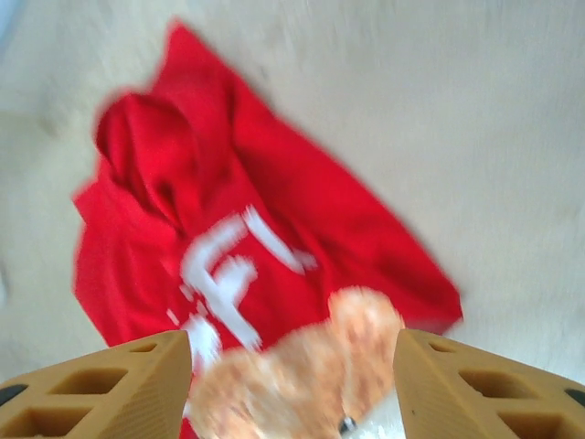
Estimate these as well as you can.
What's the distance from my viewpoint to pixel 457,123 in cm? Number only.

19.0

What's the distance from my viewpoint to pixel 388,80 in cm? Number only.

20.8

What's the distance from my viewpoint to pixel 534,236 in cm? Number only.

17.3

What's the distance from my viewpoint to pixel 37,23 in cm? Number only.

43.0

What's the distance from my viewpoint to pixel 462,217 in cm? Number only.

19.0

